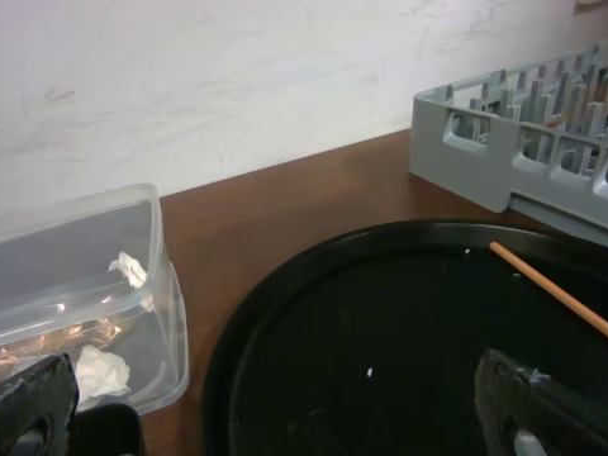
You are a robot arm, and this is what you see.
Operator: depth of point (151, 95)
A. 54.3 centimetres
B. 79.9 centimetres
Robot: A. 54.3 centimetres
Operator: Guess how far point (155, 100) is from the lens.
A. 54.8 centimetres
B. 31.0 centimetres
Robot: A. 54.8 centimetres
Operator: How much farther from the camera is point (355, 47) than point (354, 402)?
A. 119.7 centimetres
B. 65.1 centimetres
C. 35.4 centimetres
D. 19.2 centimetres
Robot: C. 35.4 centimetres
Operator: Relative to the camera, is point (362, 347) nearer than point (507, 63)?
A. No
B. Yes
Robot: B. Yes
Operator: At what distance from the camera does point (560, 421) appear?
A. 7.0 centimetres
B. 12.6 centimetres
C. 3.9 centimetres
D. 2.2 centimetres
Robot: A. 7.0 centimetres
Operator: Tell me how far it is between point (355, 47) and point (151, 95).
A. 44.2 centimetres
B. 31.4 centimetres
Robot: B. 31.4 centimetres
